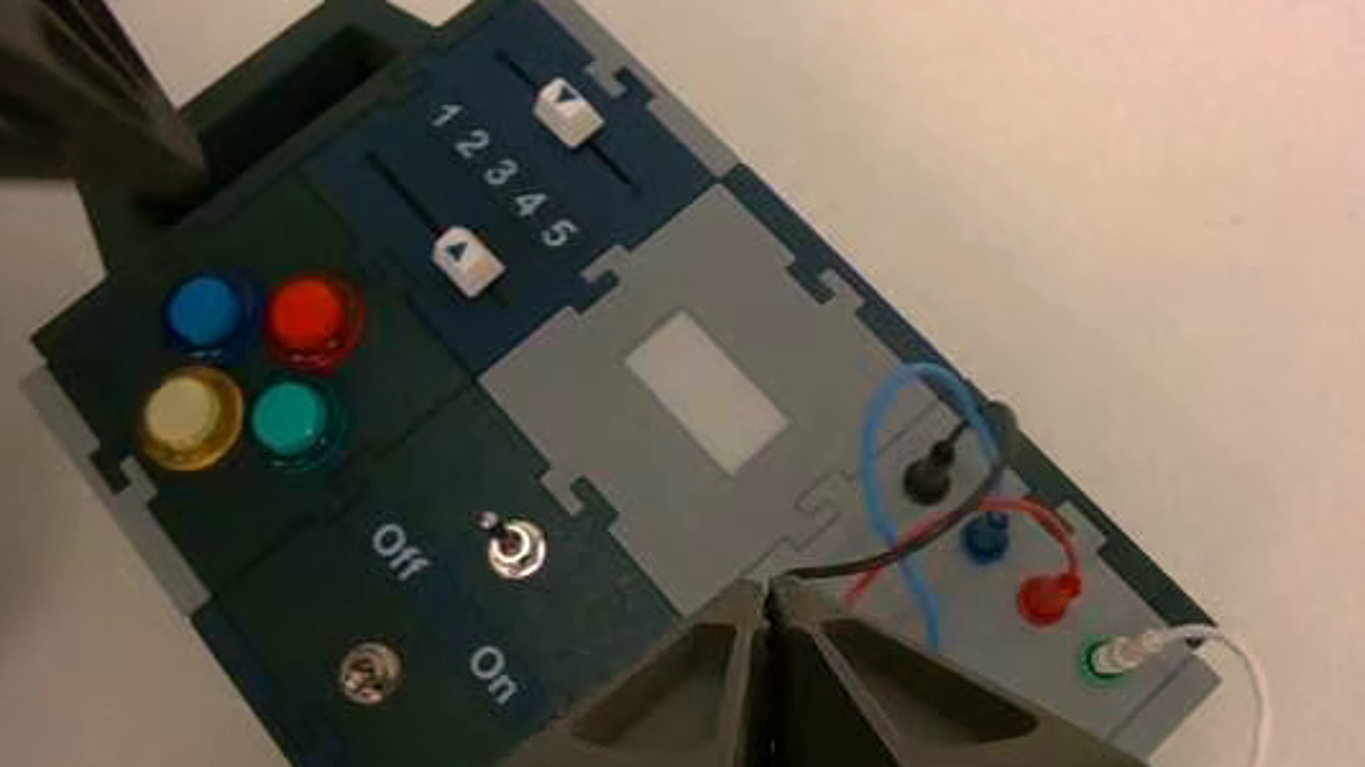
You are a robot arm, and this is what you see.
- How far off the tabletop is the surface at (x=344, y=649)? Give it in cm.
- 8.5 cm.
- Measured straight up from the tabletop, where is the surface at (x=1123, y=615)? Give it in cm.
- 8.8 cm.
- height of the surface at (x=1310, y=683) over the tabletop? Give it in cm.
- 0.0 cm.
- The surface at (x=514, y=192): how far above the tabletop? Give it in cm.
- 8.7 cm.
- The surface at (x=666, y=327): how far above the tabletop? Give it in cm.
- 8.6 cm.
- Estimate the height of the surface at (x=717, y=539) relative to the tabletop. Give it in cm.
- 8.6 cm.
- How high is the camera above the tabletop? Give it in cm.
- 39.3 cm.
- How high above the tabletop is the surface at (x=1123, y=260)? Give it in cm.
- 0.0 cm.
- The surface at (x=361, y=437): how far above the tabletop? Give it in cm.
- 8.6 cm.
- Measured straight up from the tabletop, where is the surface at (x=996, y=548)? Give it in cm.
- 8.8 cm.
